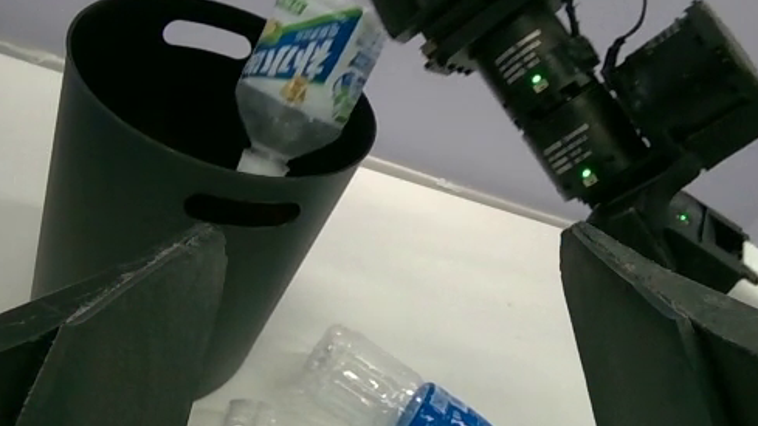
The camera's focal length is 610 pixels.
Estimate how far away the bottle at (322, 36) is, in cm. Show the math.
Real span ≈ 6.5 cm
Endpoints: (273, 14), (375, 61)
Span in pixels = √((375 - 273)² + (61 - 14)²) = 112 px
Depth = focal length · real span / span in pixels = 610 · 6.5 / 112 = 35.4 cm
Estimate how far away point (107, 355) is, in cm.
9.3
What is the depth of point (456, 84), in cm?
80.6
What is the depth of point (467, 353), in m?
0.64
